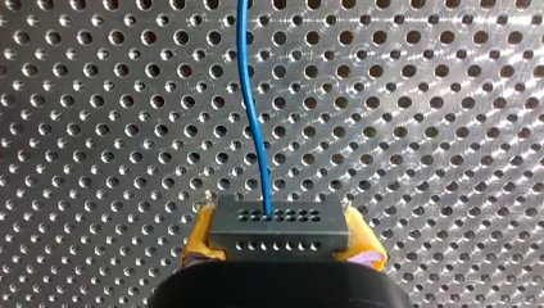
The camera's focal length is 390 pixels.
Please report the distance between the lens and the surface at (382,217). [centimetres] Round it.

28

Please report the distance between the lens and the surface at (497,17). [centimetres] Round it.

23

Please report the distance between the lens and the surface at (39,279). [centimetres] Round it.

32

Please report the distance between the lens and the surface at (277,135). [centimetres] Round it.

26

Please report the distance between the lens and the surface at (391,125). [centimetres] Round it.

26

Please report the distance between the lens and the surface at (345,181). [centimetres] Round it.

27

